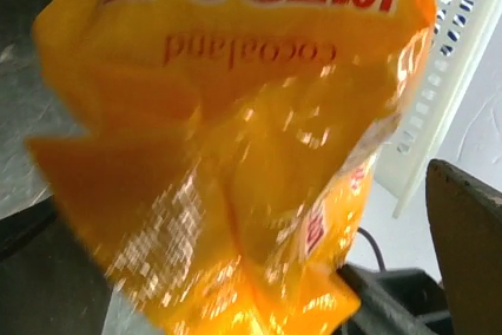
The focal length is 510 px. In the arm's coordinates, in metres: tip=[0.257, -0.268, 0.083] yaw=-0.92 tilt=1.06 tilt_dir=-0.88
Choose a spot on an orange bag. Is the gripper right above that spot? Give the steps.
Orange bag: pixel (235, 43)
Going straight down, the gripper lands at: (81, 83)
Gap right in the picture: about -0.021 m (measured parallel to the ground, though from here the point appears right of the landing spot)
Gap up in the picture: about 0.069 m
Picture right, in the arm's axes = (cos(yaw), sin(yaw)) = (cos(-0.92), sin(-0.92)) = (0.606, -0.796)
Picture up, in the arm's axes = (-sin(yaw), cos(yaw)) = (0.796, 0.606)
Move = gap right * picture right + gap up * picture up = -0.021 * (0.606, -0.796) + 0.069 * (0.796, 0.606) = (0.042, 0.059) m
Target = tip + move = (0.257, -0.268) + (0.042, 0.059) = (0.299, -0.209) m
Length of the move = sqrt(0.042^2 + 0.059^2) = 0.072 m
Lined up (within 0.02 m)? 0.072 >= 0.02, so no
